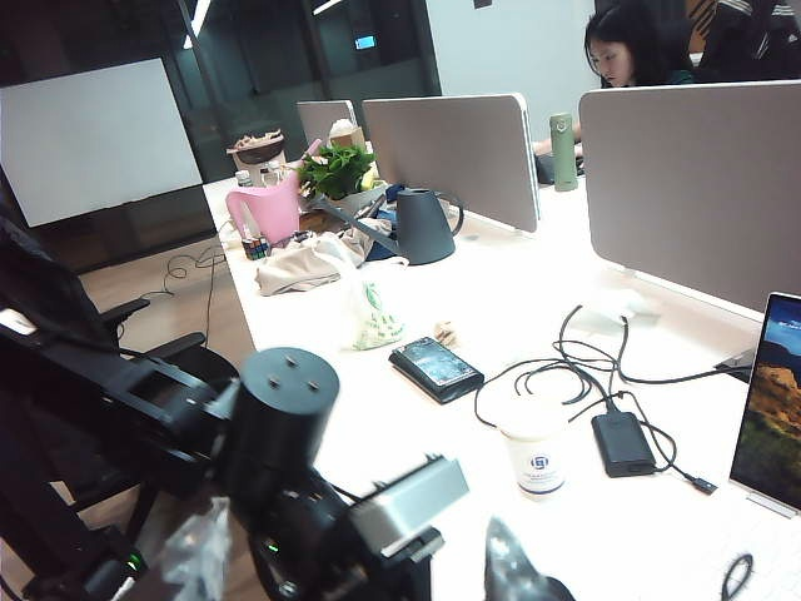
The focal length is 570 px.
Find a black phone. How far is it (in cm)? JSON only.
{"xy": [429, 363], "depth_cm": 89.9}
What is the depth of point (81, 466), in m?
1.511
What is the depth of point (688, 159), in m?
0.850
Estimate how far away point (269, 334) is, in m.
1.196
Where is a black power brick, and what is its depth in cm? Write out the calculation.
Position in the image: (623, 447)
Edges: (601, 451), (645, 438)
Size in the image = √((645 − 601)² + (451 − 438)²) = 46 px
Physical size ≈ 5.2 cm
Depth = focal length × physical size / size in the image = 570 × 5.2 / 46 = 64.4 cm
